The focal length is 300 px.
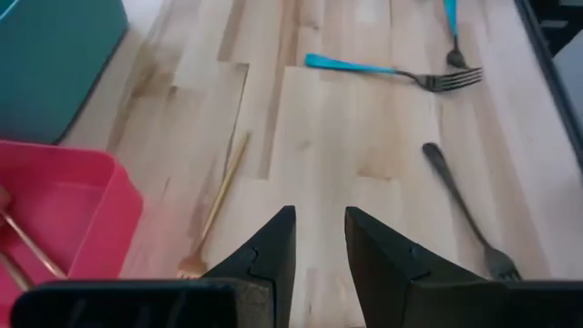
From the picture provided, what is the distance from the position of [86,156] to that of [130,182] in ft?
0.130

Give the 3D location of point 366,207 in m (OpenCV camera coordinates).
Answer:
(0.069, 0.039, 0.282)

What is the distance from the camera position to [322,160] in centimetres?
30.4

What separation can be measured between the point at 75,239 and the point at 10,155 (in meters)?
0.090

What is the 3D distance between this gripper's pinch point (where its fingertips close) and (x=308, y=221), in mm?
169

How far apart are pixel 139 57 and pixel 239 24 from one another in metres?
0.136

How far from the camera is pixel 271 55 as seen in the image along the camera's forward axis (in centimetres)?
37.3

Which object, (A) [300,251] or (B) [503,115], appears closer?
(A) [300,251]

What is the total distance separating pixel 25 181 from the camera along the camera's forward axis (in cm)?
28.6

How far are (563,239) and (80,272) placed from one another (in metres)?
0.399

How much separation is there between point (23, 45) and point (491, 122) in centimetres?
45.8

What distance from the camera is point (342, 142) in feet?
1.032

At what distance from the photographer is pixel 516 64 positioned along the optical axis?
367 mm

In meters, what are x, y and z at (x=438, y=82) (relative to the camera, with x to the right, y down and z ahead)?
(0.172, -0.100, 0.349)

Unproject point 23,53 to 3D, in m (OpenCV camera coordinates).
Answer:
(-0.227, -0.095, 0.246)

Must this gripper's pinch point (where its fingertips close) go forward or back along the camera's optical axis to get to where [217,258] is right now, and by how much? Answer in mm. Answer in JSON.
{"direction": "forward", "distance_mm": 150}

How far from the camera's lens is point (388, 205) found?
283 millimetres

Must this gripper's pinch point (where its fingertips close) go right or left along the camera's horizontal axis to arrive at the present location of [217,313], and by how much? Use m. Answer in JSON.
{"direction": "left", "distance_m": 0.019}

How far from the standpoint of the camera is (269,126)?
0.324 m

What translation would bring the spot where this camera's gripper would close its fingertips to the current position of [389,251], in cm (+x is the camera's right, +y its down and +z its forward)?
(1.3, 0.1, -3.9)

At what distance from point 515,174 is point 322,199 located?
20.0cm

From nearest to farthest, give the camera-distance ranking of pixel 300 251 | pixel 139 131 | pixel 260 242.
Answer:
pixel 260 242
pixel 300 251
pixel 139 131

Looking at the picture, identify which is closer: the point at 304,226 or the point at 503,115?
the point at 304,226

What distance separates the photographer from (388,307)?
0.070m

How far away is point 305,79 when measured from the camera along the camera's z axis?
1.164 feet

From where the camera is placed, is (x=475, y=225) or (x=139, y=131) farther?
(x=139, y=131)

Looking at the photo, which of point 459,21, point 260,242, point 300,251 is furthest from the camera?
point 459,21
